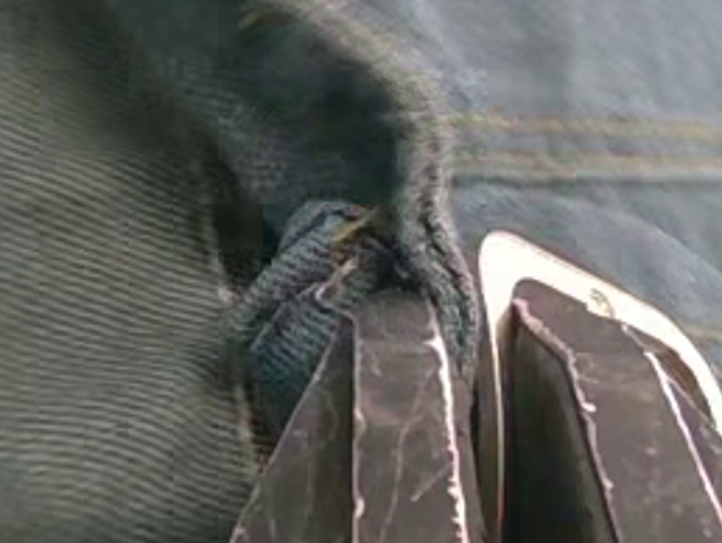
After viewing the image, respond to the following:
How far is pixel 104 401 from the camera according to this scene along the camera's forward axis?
99 mm

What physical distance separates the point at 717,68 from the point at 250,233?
0.385 ft

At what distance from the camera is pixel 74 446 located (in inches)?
3.79

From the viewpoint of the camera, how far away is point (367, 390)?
0.075 m

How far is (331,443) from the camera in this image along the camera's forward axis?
72 millimetres

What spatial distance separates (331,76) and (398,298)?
0.083 ft

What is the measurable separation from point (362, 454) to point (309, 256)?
0.036m

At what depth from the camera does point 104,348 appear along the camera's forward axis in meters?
0.101

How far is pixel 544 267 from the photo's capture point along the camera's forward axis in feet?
0.350

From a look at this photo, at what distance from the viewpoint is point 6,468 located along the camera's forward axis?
9.2cm

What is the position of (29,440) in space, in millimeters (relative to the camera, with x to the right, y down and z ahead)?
(-28, 14, 94)

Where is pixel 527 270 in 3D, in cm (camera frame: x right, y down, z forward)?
(1.6, 0.0, 10.3)

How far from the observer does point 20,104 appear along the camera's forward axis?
0.103 metres

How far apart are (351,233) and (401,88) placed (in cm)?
1.5

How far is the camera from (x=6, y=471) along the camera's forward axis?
0.303 ft

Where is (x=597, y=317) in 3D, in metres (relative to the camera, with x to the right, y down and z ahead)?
(0.019, 0.004, 0.090)

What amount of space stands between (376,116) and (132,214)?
25 millimetres
